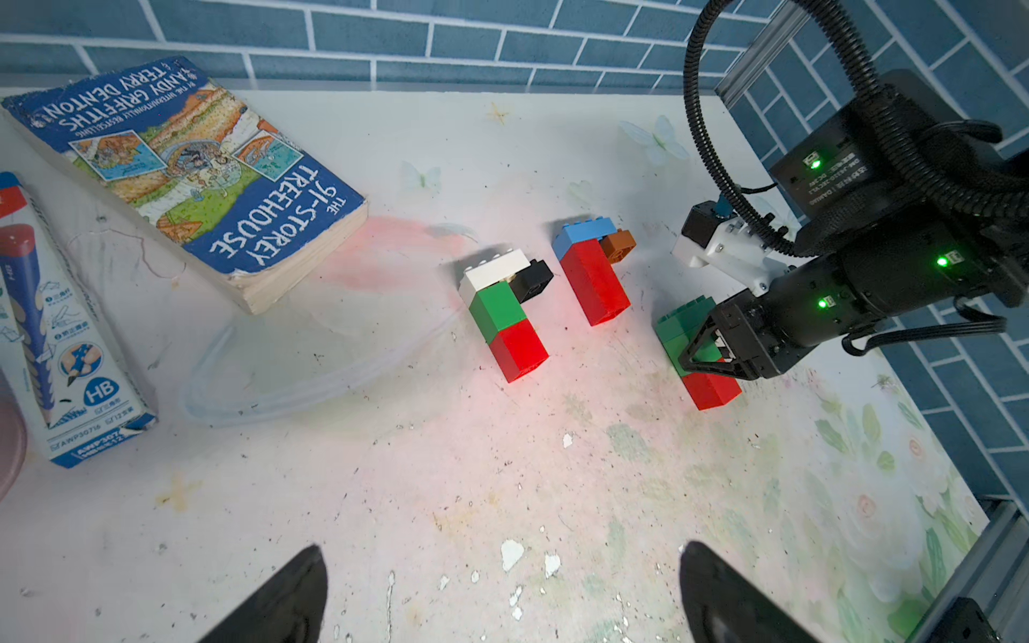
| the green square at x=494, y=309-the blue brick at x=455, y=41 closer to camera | the green square |
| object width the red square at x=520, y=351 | 4.2 cm |
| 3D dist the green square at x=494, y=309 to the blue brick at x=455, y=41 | 32.4 cm |
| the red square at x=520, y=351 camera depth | 30.9 cm |
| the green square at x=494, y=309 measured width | 4.1 cm |
